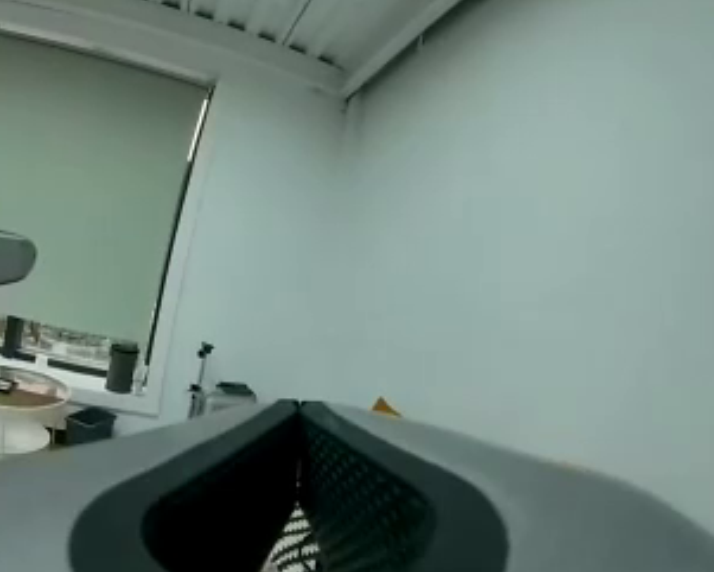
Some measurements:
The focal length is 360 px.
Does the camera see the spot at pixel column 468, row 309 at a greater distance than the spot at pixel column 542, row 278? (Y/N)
Y.
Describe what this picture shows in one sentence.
Grey gripper fingers fill the bottom of the view, with a pale-walled room behind them that has a window covered by a mostly lowered blind, a dark cup by the sill and a round table at the left.
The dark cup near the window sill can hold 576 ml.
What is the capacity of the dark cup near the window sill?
576 ml
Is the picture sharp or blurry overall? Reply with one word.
Blurry
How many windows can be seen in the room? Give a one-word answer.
One
